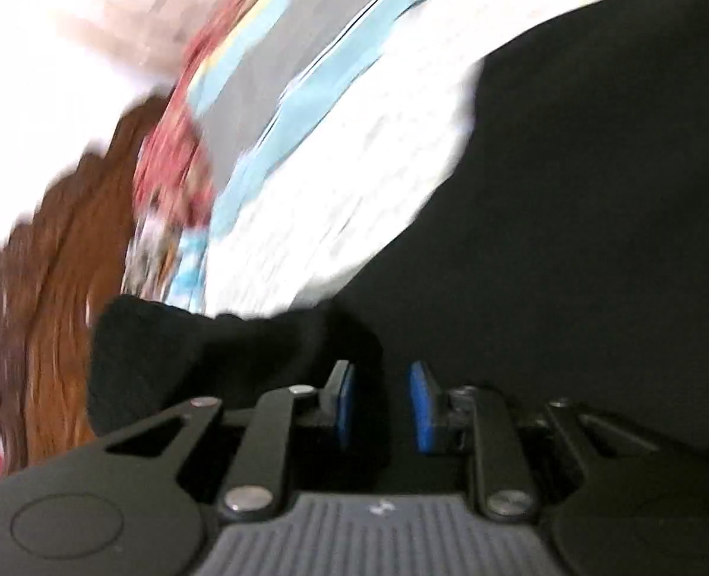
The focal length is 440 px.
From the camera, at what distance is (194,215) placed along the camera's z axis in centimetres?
89.9

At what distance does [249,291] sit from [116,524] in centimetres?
52.4

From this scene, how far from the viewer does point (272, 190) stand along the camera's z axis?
0.618 m

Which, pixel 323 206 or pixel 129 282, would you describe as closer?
pixel 323 206

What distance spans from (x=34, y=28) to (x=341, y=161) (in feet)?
5.289

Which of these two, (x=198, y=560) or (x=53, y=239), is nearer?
(x=198, y=560)

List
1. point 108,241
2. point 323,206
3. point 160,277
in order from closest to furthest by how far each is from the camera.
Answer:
point 323,206 < point 160,277 < point 108,241

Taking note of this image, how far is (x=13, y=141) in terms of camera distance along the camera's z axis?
3.485 ft

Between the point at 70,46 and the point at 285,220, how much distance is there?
4.725ft

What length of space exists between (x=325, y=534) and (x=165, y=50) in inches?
64.97

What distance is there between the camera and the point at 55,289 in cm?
98.8

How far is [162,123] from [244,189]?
49.9cm

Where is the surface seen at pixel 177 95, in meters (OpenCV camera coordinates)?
(-0.468, -0.494, 1.016)

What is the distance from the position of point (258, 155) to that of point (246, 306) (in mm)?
268

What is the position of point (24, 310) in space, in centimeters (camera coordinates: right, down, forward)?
(-86.4, 6.9, 92.3)

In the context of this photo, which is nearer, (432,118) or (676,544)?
(676,544)

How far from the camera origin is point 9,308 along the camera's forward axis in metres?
0.901

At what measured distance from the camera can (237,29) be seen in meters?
0.775

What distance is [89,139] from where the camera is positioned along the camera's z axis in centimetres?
121.8

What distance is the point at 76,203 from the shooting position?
1.091 meters

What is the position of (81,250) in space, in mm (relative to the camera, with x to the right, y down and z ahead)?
(-756, -93, 1057)

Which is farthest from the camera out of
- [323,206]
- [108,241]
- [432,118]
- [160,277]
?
[108,241]

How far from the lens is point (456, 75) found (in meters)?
0.290
